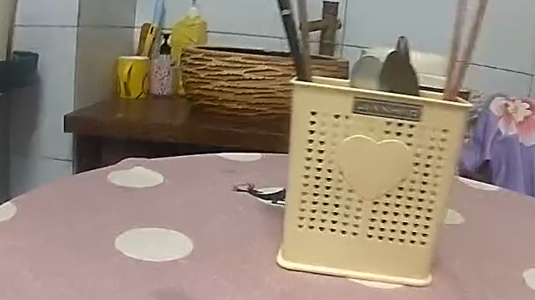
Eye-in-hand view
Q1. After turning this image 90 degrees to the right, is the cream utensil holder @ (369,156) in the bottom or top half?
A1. bottom

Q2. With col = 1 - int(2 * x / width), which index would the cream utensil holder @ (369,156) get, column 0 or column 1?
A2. column 0

